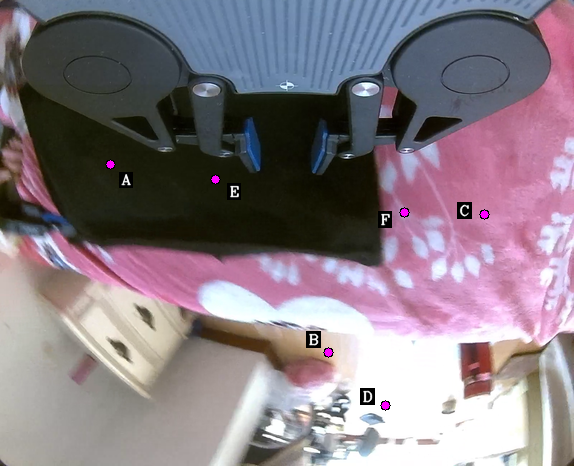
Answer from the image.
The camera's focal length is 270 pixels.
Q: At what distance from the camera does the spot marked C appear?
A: 14 cm.
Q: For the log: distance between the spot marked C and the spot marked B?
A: 121 cm.
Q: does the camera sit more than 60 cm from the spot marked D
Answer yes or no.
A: Yes.
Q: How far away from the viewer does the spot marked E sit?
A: 19 cm.
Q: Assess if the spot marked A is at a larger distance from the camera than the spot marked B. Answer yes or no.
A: No.
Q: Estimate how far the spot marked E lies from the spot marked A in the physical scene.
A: 13 cm.
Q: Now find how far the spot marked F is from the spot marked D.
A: 183 cm.
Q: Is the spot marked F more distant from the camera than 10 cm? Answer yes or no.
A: Yes.
